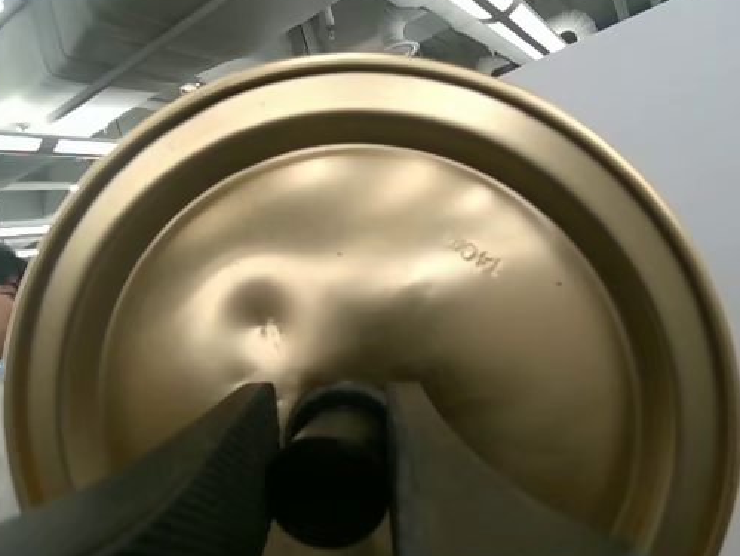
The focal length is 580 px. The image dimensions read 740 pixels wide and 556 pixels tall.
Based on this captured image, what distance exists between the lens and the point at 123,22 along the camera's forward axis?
9.317 feet

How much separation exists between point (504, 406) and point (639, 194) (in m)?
0.062

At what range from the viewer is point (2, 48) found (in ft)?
11.057

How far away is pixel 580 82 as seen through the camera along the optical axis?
0.575 meters

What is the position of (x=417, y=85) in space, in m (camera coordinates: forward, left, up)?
(0.148, -0.012, 0.050)

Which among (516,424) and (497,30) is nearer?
(516,424)

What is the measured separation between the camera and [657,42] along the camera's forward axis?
0.534m

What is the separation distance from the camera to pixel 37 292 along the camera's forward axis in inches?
6.01

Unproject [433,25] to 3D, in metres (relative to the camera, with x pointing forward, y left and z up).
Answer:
(3.675, -0.414, 1.638)

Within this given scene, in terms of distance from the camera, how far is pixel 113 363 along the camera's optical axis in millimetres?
159

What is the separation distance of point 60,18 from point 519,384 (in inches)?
138.03

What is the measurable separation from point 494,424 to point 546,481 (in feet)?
0.063

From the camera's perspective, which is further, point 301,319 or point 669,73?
point 669,73

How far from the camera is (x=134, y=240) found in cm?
15.5

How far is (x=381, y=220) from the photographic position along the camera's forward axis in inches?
5.90

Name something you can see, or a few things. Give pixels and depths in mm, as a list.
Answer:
- black knob (331, 470): 113 mm
- lid (503, 292): 145 mm

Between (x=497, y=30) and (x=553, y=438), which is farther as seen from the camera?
(x=497, y=30)

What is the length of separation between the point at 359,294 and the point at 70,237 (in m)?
0.077
